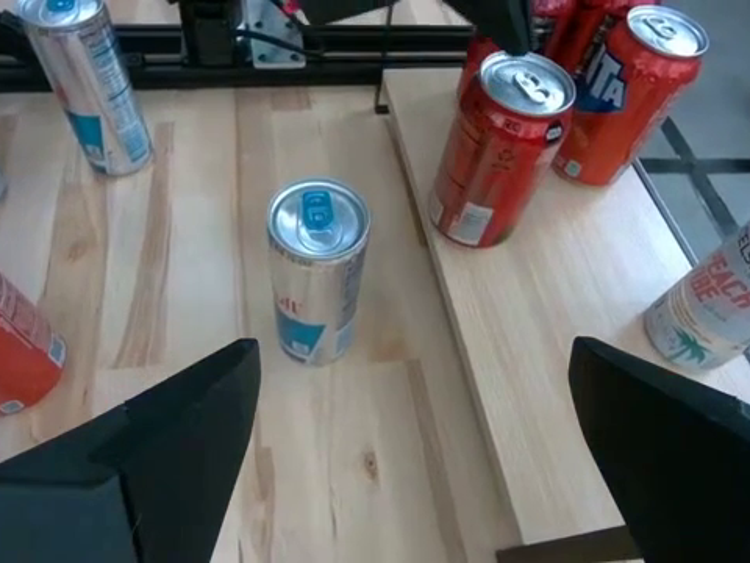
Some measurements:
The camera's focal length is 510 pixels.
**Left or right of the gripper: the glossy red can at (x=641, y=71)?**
Right.

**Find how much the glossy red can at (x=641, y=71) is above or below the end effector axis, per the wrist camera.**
6.5 cm up.

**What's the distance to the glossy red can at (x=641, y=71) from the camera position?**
32.2 cm.

